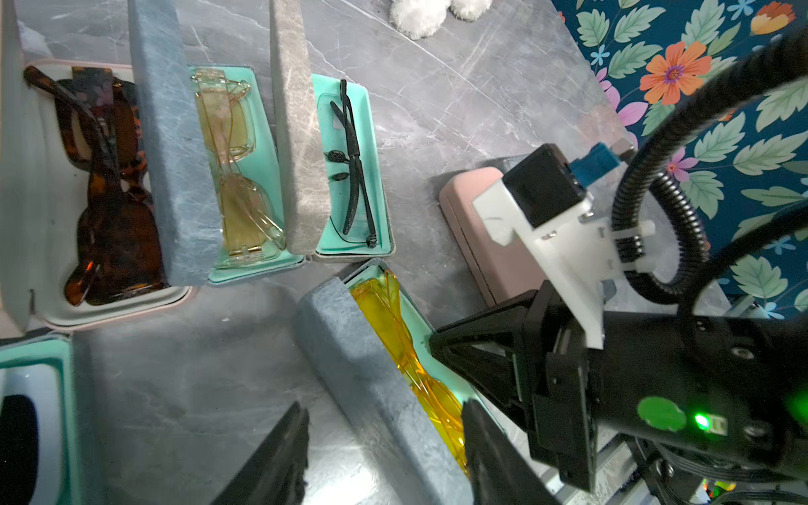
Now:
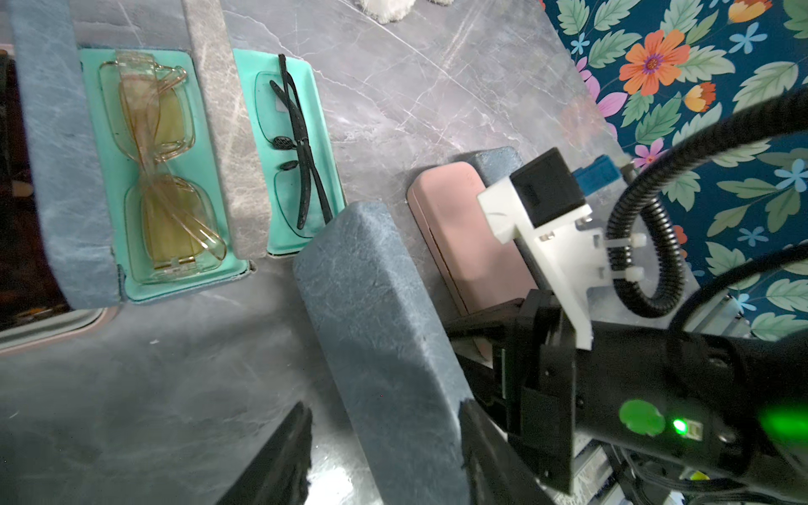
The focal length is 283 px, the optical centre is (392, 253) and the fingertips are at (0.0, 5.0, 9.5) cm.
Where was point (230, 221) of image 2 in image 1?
[292, 217]
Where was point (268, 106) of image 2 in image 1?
[326, 124]
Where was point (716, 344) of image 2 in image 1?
[741, 332]
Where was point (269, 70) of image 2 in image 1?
[330, 92]
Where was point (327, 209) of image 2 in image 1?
[369, 214]
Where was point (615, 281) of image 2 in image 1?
[627, 273]
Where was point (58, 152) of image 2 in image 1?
[181, 152]
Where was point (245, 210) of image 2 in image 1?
[310, 208]
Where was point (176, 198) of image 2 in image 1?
[245, 194]
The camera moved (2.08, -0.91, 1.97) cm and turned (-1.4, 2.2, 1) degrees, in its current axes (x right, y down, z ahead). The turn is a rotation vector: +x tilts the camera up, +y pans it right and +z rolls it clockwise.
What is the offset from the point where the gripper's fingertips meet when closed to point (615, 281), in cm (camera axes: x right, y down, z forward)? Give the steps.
In image 1: (627, 273)
Lens distortion: small
With the camera's turn undone = (627, 273) rotated by (1.4, -2.2, -1) degrees = (609, 262)
Shift in y = 262 - 281 = -19 px
Pixels from centre = 262 - 253 = 9 px
Depth = (focal length * move down - pixels from centre * move ahead) / shift = (283 * (-0.91) - 9 * 1.97) / (-19) = (-257.53 - 17.73) / (-19) = -275.26 / (-19) = 14.5 cm
Right of the camera = (x - centre x) * depth / focal length = (615 - 392) * 14.5 / 283 = 11.4 cm
Down from the camera = (y - centre y) * depth / focal length = (281 - 253) * 14.5 / 283 = 1.4 cm
From the fingertips = (right, down, depth) - fingertips = (11.4, 1.4, 14.5) - (0.0, 5.0, 9.5) = (11.4, -3.6, 5.0) cm
Is that point where the fingertips would close? no
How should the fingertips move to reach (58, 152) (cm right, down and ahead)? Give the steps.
In image 1: (181, 152)
Lens distortion: small
With the camera's turn undone = (181, 152) rotated by (1.4, -2.2, -1) degrees = (160, 145)
Shift in x = 160 - 58 = 102 px
Pixels from centre = 160 - 392 = -232 px
Depth = (focal length * move right - pixels from centre * move ahead) / shift = (283 * 2.08 - (-232) * 1.97) / 102 = (588.64 - (-457.04)) / 102 = 1045.68 / 102 = 10.3 cm
Right of the camera ~ -12.2 cm
Down from the camera ~ -3.5 cm
From the fingertips = (right, down, depth) - fingertips = (-12.2, -3.5, 10.3) - (0.0, 5.0, 9.5) = (-12.2, -8.5, 0.8) cm
Is that point where the fingertips would close? no
